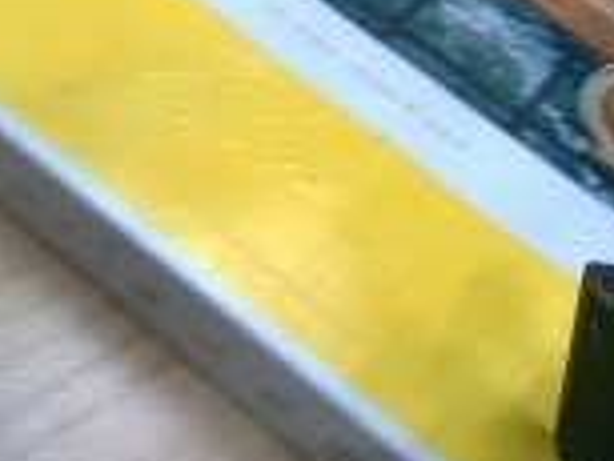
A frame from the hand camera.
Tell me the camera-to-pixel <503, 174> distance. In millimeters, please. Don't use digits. One hundred thirty-two millimetres.
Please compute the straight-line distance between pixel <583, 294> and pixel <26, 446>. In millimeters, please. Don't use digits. Sixty-six millimetres.
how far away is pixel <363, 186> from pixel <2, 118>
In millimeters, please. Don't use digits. Forty-nine millimetres.
